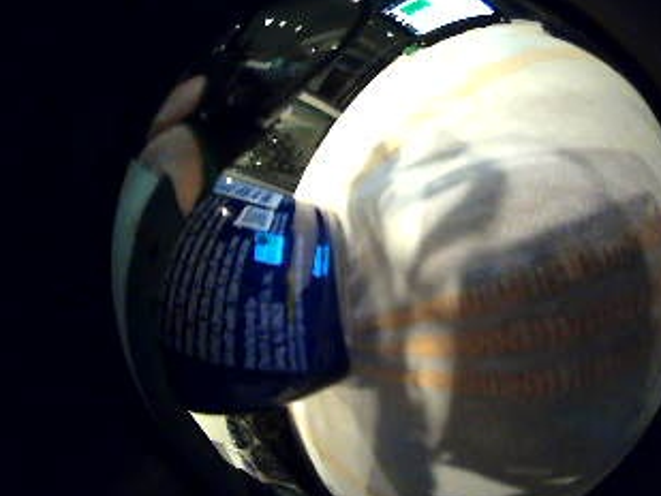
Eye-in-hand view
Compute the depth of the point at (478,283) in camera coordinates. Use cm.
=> 2.8 cm.
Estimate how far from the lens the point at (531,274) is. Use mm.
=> 17 mm.
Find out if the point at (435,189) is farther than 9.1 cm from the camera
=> No.
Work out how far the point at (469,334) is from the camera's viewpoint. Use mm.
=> 26 mm.
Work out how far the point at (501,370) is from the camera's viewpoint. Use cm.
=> 1.7 cm.
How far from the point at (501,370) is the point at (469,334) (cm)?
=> 1.2 cm.
